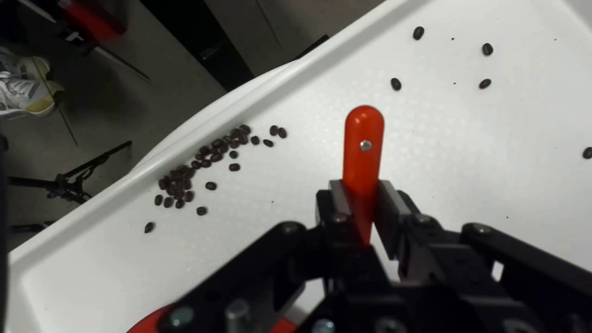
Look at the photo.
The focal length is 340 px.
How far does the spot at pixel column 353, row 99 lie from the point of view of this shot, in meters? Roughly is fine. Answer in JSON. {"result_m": 0.33}
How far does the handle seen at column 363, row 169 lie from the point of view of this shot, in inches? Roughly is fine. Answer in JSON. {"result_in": 6}
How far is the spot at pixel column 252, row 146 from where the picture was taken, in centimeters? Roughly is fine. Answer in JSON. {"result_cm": 34}
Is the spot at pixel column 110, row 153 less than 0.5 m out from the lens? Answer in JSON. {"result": false}
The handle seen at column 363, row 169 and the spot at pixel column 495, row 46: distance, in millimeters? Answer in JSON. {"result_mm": 255}
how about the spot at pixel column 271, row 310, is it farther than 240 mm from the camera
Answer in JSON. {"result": false}
